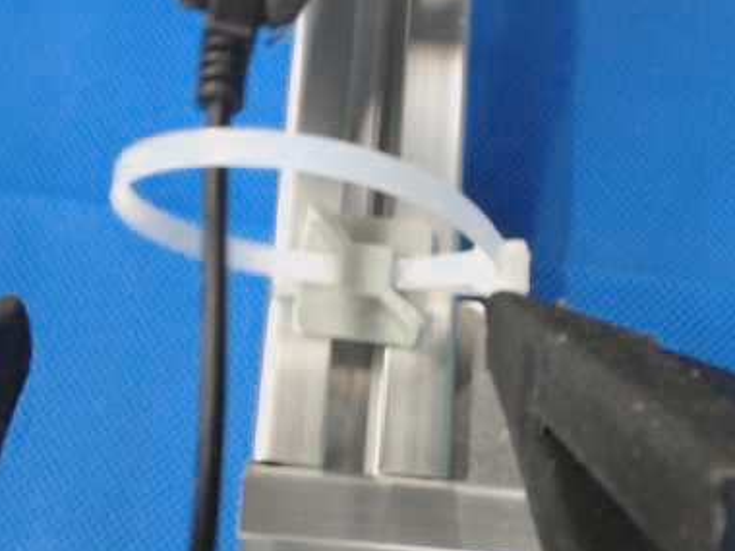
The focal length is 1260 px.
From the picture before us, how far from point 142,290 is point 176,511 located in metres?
0.040

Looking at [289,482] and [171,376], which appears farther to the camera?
[171,376]

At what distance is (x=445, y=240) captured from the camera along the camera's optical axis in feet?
0.646

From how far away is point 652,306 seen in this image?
22.7cm

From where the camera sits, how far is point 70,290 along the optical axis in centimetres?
22.4

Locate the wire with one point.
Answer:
(213, 379)

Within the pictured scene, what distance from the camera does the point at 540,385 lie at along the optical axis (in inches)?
5.42

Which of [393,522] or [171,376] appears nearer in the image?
[393,522]

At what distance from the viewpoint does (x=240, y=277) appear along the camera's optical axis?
8.89 inches

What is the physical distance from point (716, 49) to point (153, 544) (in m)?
0.140

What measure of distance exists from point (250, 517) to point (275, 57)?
3.78 inches

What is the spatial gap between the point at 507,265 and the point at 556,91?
0.221 ft

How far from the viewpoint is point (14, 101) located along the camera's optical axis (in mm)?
236

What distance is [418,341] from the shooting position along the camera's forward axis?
193 millimetres

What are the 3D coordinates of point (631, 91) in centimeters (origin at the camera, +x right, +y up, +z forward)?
(5.0, 3.5, 24.2)

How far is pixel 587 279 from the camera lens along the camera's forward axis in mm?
228

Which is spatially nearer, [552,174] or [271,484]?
[271,484]

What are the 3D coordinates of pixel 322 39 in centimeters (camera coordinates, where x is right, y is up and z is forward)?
(-0.8, 4.0, 21.3)
